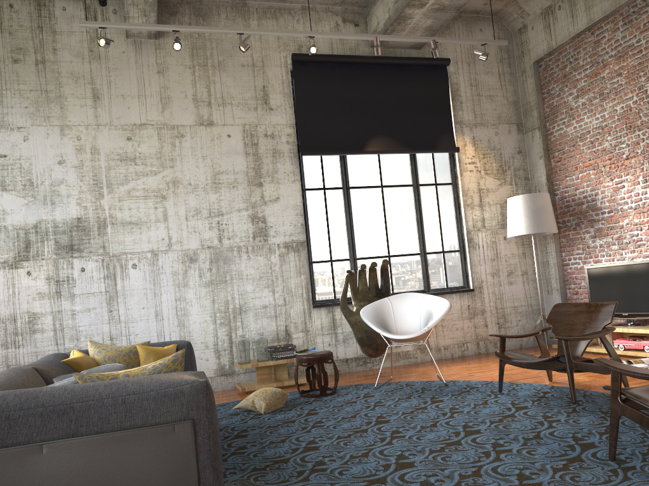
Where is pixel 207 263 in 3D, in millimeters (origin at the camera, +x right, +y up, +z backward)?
(-1531, -32, -7354)

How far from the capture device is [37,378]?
3.30 meters

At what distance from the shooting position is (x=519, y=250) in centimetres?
874

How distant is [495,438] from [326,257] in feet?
14.4

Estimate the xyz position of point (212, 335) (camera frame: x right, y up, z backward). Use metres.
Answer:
(-1.45, -0.96, -7.30)

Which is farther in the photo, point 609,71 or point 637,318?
point 609,71

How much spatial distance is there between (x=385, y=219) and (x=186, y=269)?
2.93 metres

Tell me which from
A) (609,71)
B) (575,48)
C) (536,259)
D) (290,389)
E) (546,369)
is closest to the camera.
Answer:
(546,369)

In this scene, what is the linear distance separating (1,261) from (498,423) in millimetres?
5815

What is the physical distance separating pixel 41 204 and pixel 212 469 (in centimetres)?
563

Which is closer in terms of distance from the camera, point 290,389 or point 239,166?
point 290,389

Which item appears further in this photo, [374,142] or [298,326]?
[374,142]

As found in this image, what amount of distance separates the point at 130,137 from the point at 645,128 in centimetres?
645

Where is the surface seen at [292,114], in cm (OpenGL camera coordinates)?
(-45, 206, -786)

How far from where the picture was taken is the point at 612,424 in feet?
10.6

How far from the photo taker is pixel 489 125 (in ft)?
28.8

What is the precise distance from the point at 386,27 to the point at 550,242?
13.1 feet

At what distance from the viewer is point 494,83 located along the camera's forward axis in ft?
29.1

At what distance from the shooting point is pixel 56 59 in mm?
7027

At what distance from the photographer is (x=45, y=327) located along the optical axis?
6744 millimetres

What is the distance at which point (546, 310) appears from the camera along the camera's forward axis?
8780 mm

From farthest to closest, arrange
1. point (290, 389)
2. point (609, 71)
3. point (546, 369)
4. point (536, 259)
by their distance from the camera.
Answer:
point (536, 259) → point (609, 71) → point (290, 389) → point (546, 369)

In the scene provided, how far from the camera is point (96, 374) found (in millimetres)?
2561
